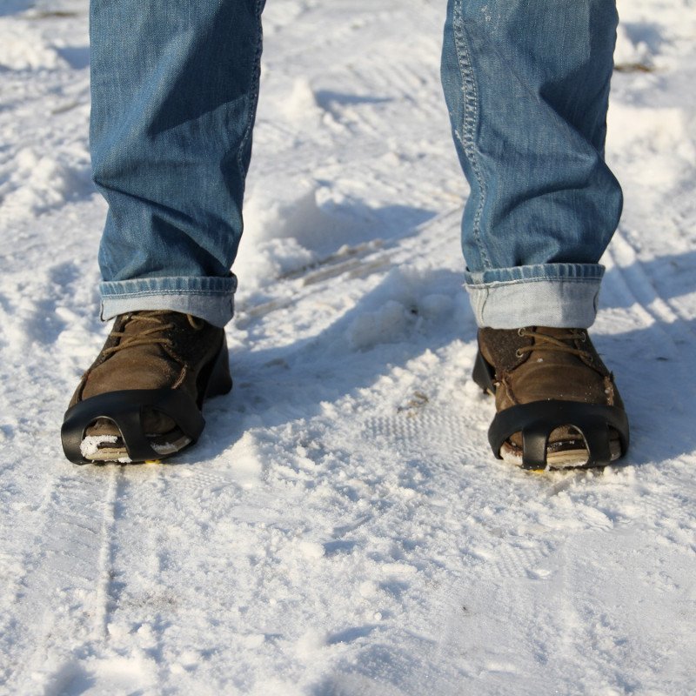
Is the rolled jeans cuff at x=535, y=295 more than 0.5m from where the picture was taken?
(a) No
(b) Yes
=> b
